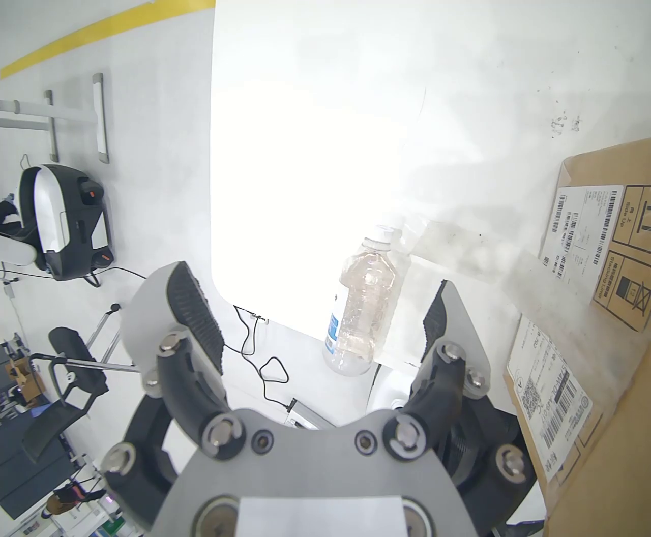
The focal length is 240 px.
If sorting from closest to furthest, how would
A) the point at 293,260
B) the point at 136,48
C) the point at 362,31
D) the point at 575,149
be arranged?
the point at 575,149 < the point at 362,31 < the point at 293,260 < the point at 136,48

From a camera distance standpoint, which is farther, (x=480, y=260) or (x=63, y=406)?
(x=63, y=406)

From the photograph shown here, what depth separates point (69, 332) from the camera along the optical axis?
1268 millimetres

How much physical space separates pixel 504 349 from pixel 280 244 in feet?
1.00

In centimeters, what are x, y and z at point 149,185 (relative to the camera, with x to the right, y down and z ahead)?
(-90.5, -45.9, 127.9)

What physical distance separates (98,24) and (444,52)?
6.451 feet

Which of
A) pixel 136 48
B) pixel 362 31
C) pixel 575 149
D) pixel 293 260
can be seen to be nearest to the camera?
pixel 575 149

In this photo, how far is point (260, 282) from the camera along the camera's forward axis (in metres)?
0.39

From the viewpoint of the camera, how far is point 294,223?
13.04 inches

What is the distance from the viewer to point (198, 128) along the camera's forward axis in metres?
1.07

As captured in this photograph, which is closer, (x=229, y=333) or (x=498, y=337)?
(x=498, y=337)

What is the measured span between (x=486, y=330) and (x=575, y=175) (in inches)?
6.79

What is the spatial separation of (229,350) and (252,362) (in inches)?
6.00

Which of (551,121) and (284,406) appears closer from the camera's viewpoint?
(551,121)

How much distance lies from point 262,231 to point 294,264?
0.222 feet

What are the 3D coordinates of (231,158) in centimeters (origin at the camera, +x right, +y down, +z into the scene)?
(-12.1, -15.9, 34.2)

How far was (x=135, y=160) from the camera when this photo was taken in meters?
1.27

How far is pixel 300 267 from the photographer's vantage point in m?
0.35

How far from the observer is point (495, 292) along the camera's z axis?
0.26 meters

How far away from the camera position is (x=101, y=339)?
1.88m

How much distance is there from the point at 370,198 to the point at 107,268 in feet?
6.68

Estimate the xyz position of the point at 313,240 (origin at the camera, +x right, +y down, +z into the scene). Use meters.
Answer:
(-0.004, -0.040, 0.327)

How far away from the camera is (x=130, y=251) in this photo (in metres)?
1.49
